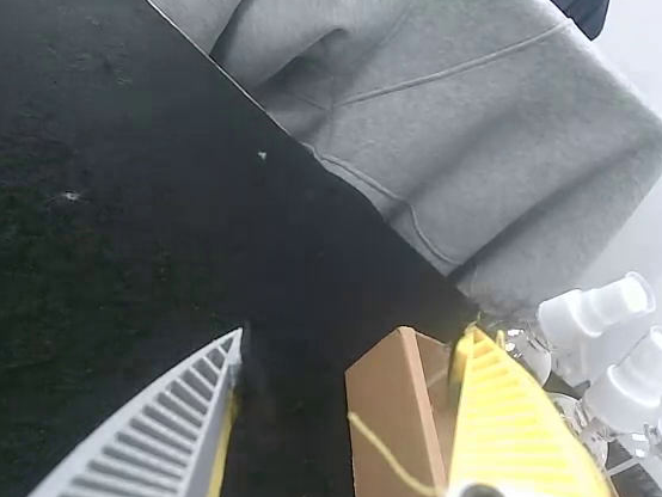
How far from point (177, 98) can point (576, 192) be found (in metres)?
0.47

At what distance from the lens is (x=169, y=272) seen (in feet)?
0.94

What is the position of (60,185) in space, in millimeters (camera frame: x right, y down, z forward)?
(-140, -32, 277)

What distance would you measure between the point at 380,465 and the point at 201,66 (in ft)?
1.15

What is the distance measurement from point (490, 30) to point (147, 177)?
1.376ft

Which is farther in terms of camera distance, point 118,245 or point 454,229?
point 454,229

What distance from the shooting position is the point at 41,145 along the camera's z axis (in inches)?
11.32

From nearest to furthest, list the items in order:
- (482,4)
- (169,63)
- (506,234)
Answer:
(169,63) < (482,4) < (506,234)

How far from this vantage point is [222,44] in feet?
2.22

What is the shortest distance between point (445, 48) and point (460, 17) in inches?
1.31

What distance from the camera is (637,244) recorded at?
3.750 feet

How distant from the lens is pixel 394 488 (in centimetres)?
24.6

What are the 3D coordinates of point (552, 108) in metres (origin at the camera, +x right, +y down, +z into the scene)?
(0.242, -0.154, 0.611)

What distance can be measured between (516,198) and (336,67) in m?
0.26

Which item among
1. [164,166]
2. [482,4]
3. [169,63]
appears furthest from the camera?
[482,4]

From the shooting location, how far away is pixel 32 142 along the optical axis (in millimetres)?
284

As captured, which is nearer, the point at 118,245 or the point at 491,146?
the point at 118,245

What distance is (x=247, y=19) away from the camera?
0.64 meters

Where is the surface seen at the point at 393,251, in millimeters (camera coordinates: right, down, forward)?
(52, 3, 456)

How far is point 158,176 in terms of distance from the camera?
332mm

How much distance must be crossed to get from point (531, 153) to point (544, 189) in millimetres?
45

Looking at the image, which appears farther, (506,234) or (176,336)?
(506,234)

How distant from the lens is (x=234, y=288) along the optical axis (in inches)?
12.17
